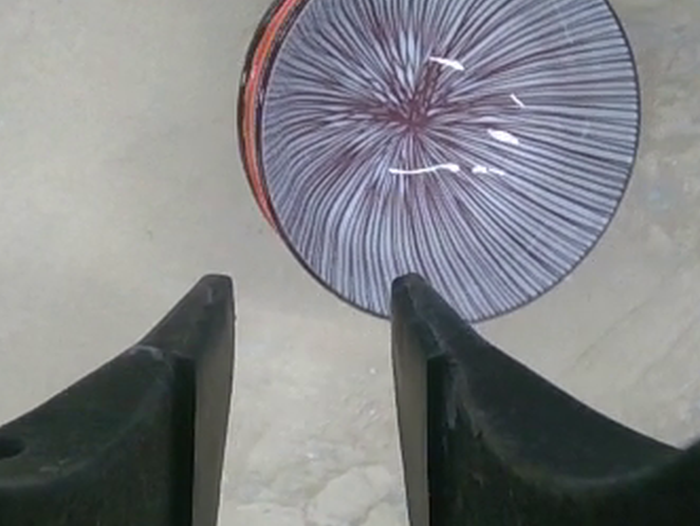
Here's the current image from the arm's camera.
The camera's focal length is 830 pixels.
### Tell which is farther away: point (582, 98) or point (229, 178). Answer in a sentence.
Point (229, 178) is the more distant one.

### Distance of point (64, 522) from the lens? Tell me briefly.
About 5.1 cm from the camera.

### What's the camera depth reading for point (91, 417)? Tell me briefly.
8.5 cm, roughly.

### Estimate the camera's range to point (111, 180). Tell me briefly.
About 34.1 cm from the camera.

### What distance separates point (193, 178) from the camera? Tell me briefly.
Approximately 34.4 cm.

